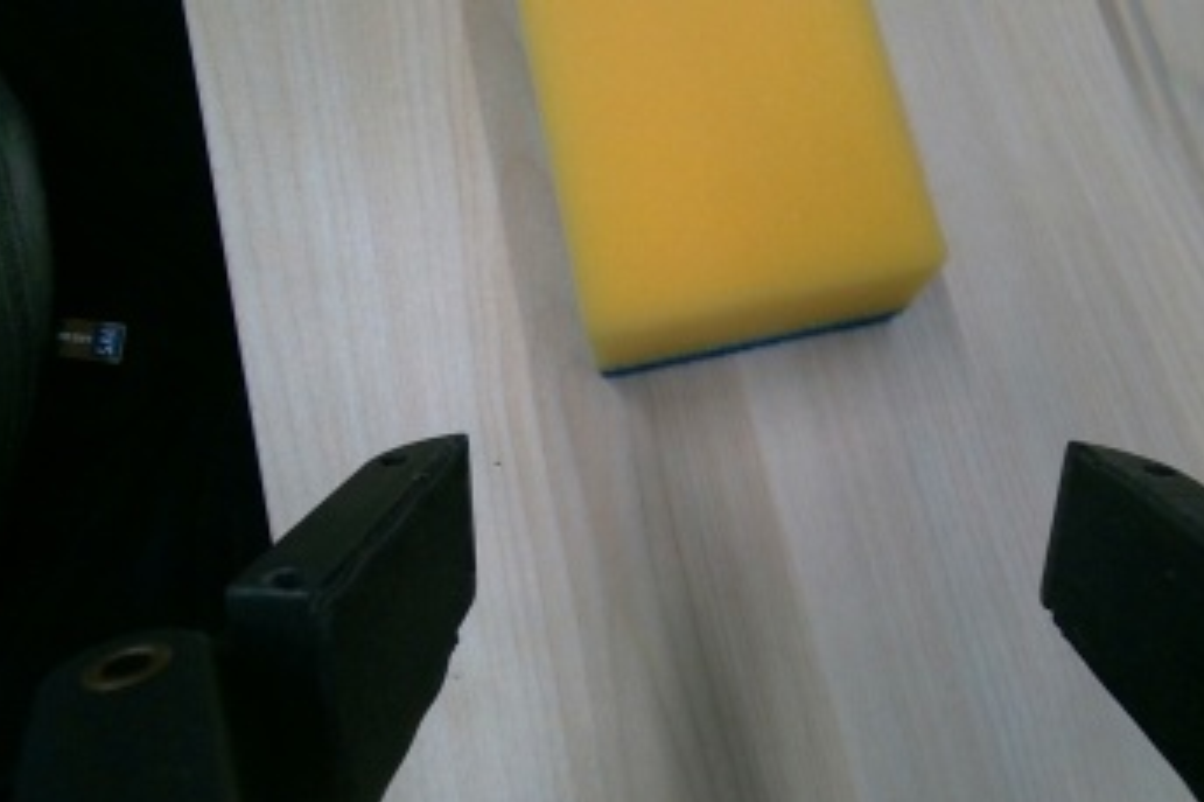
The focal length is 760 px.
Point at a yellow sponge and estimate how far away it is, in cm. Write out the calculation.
Location: (750, 218)
Opposite edges: (556, 189), (906, 117)
Apparent size = √((906 − 556)² + (189 − 117)²) = 357 px
True size ≈ 6.9 cm
Depth = focal length × true size ÷ apparent size = 760 × 6.9 ÷ 357 = 14.7 cm
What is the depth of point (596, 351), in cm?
14.7
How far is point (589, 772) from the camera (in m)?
0.16
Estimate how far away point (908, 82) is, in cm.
18.5
